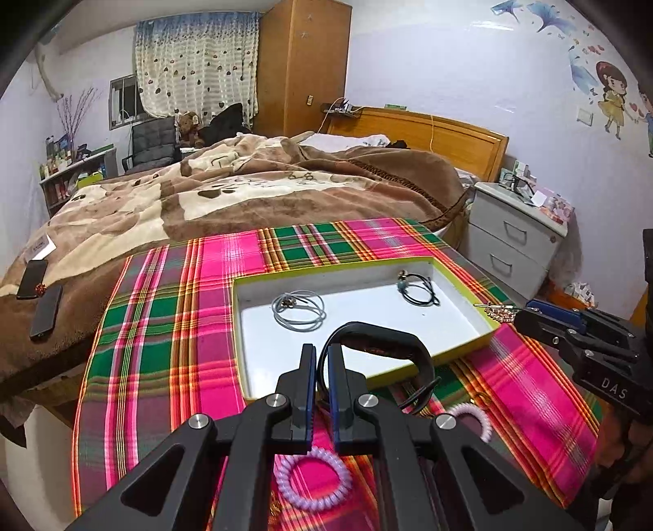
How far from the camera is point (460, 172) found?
0.949 metres

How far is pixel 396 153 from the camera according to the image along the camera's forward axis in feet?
2.993

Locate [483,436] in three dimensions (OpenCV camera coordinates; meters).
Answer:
(0.143, 0.134, 0.160)

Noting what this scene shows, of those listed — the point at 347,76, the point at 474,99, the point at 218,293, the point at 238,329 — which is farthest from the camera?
the point at 347,76

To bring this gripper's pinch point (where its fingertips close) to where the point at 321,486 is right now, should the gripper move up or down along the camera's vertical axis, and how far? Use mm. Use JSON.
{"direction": "down", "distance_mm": 111}

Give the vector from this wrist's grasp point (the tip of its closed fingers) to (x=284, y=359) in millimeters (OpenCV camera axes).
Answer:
(-37, 35, 99)

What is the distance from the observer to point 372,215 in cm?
66.9

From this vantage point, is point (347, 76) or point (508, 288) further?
point (347, 76)

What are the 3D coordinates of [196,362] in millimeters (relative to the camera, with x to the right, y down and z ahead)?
(-123, 75, 214)

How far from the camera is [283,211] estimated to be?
26.11 inches

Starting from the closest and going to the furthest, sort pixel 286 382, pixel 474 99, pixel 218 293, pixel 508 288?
pixel 286 382 → pixel 218 293 → pixel 508 288 → pixel 474 99

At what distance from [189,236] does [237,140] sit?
1007mm

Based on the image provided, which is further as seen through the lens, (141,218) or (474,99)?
(474,99)

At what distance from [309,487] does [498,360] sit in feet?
0.811

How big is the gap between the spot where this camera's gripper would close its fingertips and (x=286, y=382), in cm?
4.3

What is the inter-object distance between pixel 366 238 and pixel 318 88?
192.2 cm

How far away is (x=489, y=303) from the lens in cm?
31.9

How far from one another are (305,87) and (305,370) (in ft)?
7.140

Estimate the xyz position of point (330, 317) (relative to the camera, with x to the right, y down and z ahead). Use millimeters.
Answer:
(7, 36, 276)

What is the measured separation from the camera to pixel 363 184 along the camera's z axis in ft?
3.041

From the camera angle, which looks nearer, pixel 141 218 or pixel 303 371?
pixel 303 371

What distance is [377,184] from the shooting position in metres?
0.891

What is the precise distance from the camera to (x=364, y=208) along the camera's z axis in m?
0.686

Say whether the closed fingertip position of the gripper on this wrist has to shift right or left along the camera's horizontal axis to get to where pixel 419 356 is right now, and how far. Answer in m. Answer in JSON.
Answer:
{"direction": "right", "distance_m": 0.053}

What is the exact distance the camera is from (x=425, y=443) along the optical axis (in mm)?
60

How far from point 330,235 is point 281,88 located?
1.884 metres
